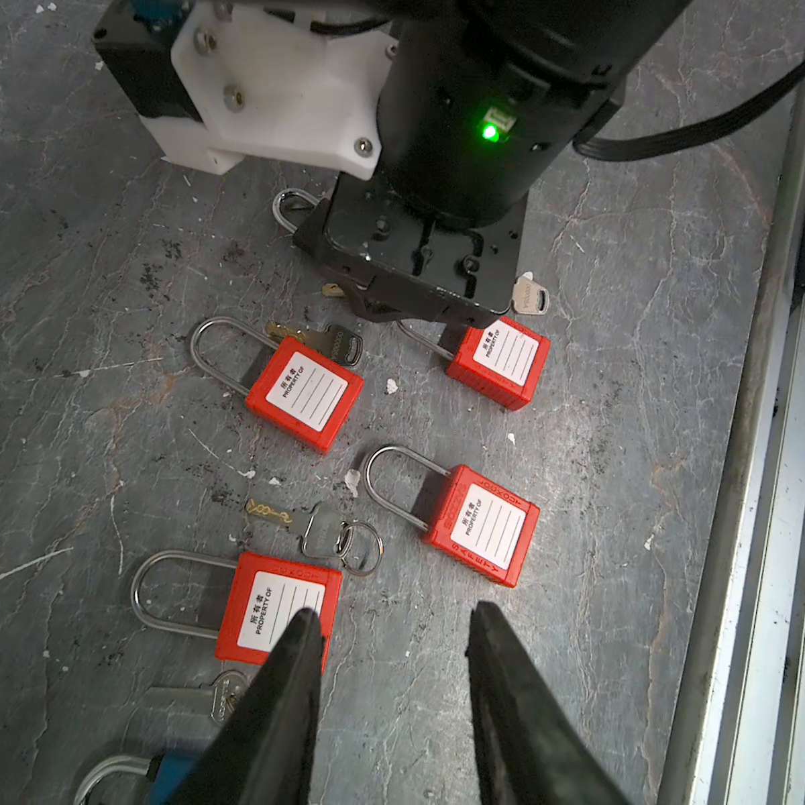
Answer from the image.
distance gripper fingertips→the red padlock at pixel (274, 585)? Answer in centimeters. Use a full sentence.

The separation between the fingertips and the red padlock at pixel (274, 585) measures 11.4 centimeters.

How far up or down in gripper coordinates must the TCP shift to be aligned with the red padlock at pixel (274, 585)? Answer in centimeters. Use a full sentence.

The up/down move of the end effector in its own frame that lines it up with the red padlock at pixel (274, 585) is 7.0 centimeters down.

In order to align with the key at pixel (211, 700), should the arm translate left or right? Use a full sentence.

To reach the key at pixel (211, 700), the hand has to go left.

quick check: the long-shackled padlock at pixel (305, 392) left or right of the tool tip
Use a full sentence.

Aligning the TCP with the long-shackled padlock at pixel (305, 392) requires a shift to the left.

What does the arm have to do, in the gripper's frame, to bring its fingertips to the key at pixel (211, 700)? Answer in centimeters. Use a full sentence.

In the tool frame, the offset from the fingertips to the key at pixel (211, 700) is 7.7 centimeters left, 11.2 centimeters down and 5.5 centimeters forward.

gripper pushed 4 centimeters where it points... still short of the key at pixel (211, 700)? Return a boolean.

true

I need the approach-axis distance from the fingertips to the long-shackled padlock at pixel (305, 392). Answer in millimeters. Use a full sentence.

In the gripper's forward direction, the gap from the tips to the long-shackled padlock at pixel (305, 392) measures 132 millimeters.

